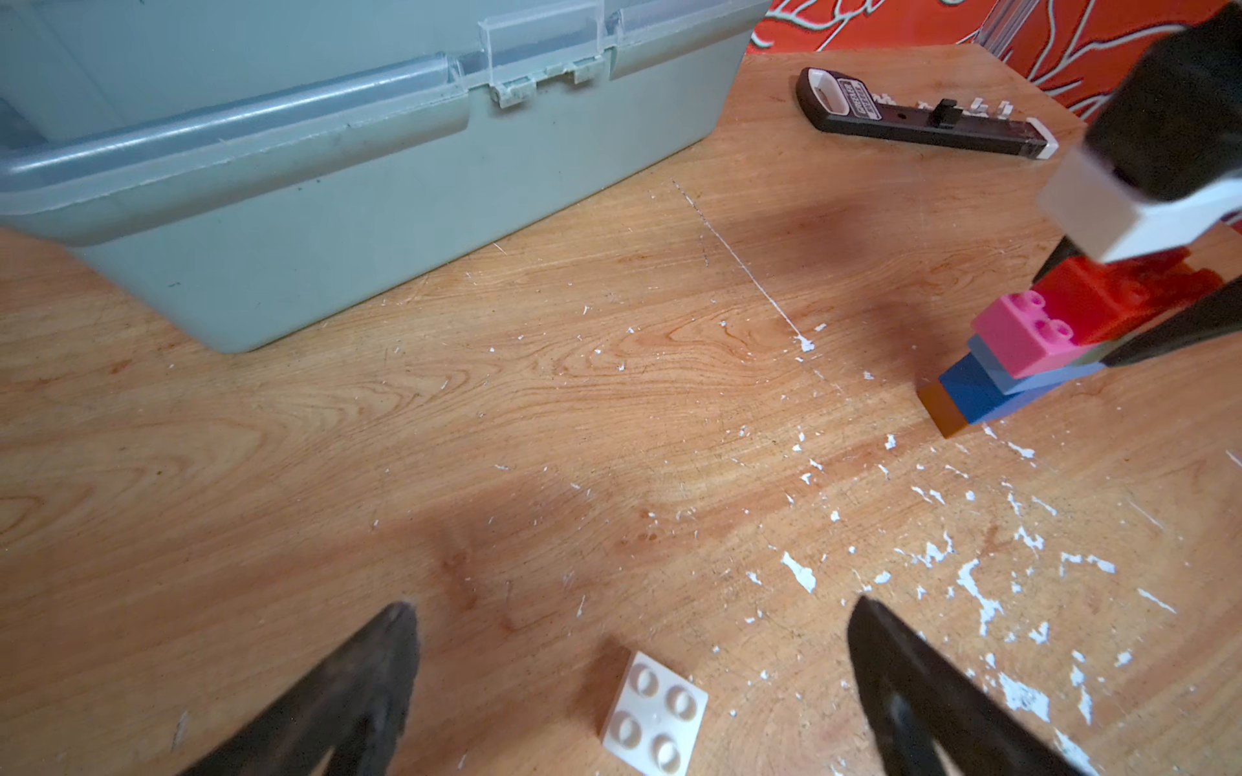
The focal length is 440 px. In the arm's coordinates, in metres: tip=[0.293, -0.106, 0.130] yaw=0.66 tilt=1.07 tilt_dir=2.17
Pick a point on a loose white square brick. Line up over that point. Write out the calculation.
Loose white square brick: at (655, 715)
Where the gripper would land: (597, 656)
Offset right in the picture ≈ 0.022 m
Offset up in the picture ≈ -0.019 m
Picture right, in the arm's axes = (cos(yaw), sin(yaw)) = (cos(0.66), sin(0.66)) = (0.790, 0.613)
Picture up, in the arm's axes = (-sin(yaw), cos(yaw)) = (-0.613, 0.790)
Move = offset right · picture right + offset up · picture up = 0.022 · (0.790, 0.613) + (-0.019) · (-0.613, 0.790) = (0.029, -0.002) m
Target = tip + move = (0.293, -0.106) + (0.029, -0.002) = (0.322, -0.108) m
Length of the move = √(0.029² + (-0.002)²) = 0.029 m
Lined up before the move (within 0.02 m)? 0.029 ≥ 0.02, so no
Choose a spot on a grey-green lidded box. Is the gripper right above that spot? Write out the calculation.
Grey-green lidded box: at (337, 169)
Where the gripper would land: (597, 656)
Offset right in the picture ≈ -0.128 m
Offset up in the picture ≈ 0.168 m
Picture right, in the arm's axes = (cos(yaw), sin(yaw)) = (cos(0.66), sin(0.66)) = (0.790, 0.613)
Picture up, in the arm's axes = (-sin(yaw), cos(yaw)) = (-0.613, 0.790)
Move = offset right · picture right + offset up · picture up = -0.128 · (0.790, 0.613) + 0.168 · (-0.613, 0.790) = (-0.204, 0.054) m
Target = tip + move = (0.293, -0.106) + (-0.204, 0.054) = (0.089, -0.052) m
Length of the move = √((-0.204)² + 0.054²) = 0.211 m
Lined up (within 0.02 m)? 0.211 ≥ 0.02, so no
